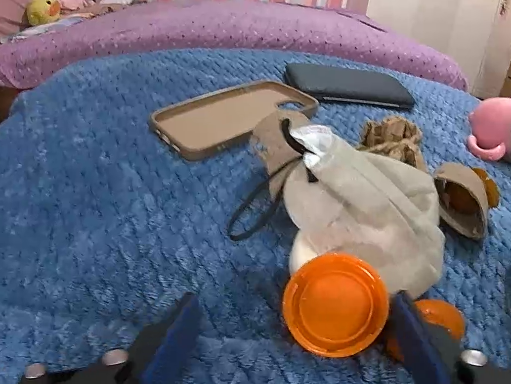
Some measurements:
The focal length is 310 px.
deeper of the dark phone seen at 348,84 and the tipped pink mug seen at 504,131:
dark phone
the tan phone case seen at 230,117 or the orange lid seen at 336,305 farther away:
tan phone case
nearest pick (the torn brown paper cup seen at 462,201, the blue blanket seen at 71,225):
blue blanket
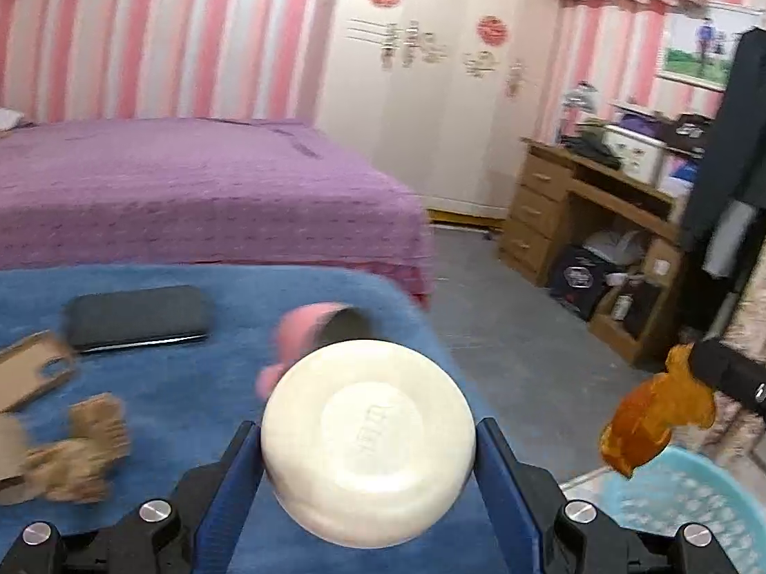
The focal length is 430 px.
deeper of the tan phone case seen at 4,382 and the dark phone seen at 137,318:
dark phone
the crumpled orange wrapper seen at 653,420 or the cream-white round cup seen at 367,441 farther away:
crumpled orange wrapper
